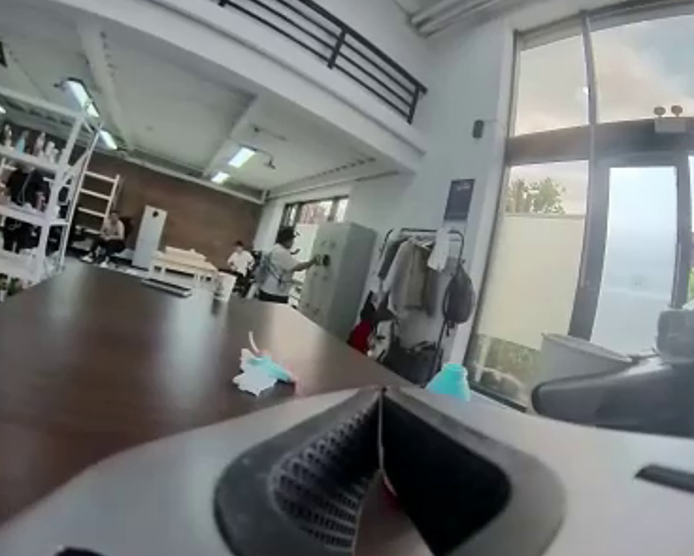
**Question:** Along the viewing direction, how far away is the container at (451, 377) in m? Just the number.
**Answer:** 0.27

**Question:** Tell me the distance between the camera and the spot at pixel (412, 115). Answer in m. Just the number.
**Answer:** 3.26

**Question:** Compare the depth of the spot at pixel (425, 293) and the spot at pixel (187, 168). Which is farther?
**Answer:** spot at pixel (187, 168)

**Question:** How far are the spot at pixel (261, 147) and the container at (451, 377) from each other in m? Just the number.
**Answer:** 4.67

